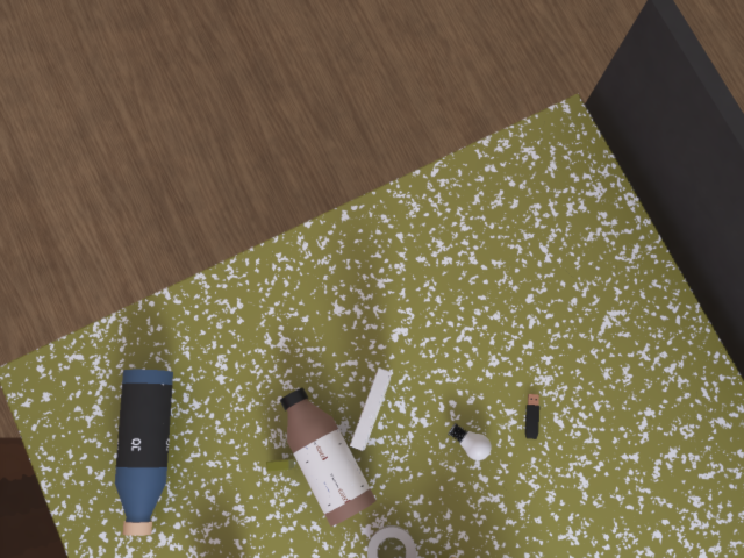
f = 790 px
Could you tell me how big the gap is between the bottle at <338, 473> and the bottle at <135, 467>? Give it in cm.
12.2
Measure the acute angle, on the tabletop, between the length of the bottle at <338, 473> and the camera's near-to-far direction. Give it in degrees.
24
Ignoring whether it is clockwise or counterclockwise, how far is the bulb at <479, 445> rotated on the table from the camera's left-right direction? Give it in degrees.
35
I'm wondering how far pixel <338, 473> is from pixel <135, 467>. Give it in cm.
21.8
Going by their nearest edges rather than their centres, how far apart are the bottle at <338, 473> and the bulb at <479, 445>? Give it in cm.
10.4
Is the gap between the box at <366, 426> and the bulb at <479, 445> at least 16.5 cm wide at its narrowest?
No
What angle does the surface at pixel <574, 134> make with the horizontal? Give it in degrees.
0
